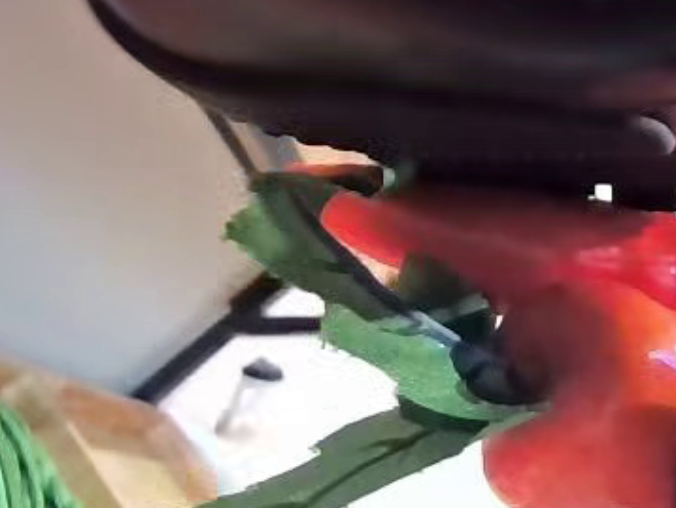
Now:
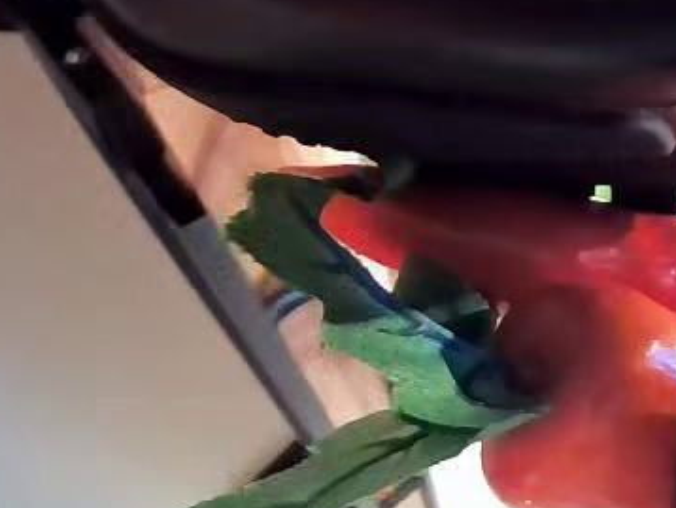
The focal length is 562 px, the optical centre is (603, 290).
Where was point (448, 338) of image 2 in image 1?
moved
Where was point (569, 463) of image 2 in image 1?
moved
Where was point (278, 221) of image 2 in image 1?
on the gripper
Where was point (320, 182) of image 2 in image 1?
on the gripper
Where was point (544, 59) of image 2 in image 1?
on the gripper
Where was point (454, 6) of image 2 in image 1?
on the gripper
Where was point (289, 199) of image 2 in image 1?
on the gripper
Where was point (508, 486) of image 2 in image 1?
on the gripper
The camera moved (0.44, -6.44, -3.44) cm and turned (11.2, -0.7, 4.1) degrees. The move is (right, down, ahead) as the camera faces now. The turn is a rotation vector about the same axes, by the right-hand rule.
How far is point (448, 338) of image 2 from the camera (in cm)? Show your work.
In image 1: it moved, so can't triangulate
Estimated depth ~ 8.7 cm
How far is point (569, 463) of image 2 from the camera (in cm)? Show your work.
In image 1: it moved, so can't triangulate
Estimated depth ~ 8.6 cm
